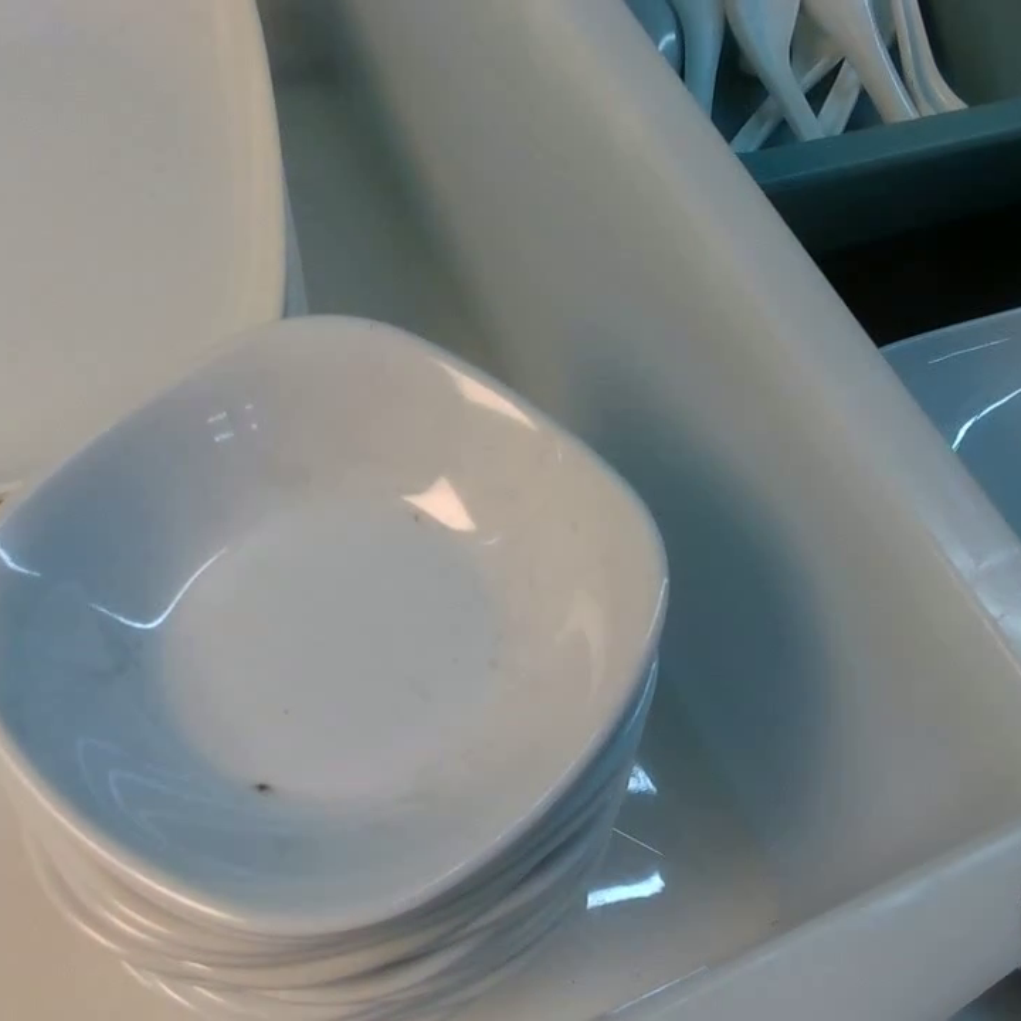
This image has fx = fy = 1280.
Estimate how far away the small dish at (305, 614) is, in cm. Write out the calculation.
True size ≈ 12.1 cm
Edges: (66, 827), (567, 434)
Size in the image = √((567 - 66)² + (827 - 434)²) = 637 px
Depth = focal length × true size / size in the image = 1280 × 12.1 / 637 = 24.3 cm
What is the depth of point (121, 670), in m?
0.256
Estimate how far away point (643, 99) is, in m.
0.318
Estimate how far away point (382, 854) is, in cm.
23.2
